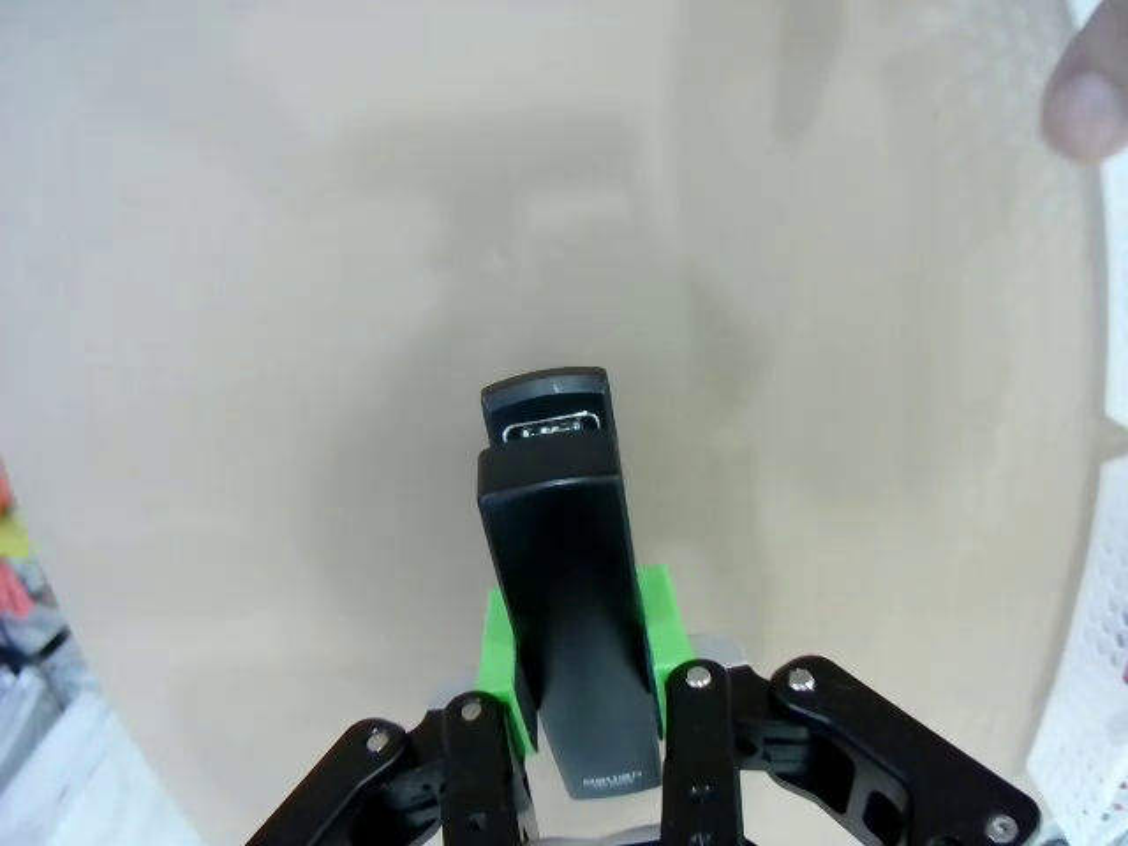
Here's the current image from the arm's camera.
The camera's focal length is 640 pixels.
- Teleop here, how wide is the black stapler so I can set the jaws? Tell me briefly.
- About 26mm, judging by the image.
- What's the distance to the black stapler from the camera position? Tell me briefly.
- I'd estimate 117mm.
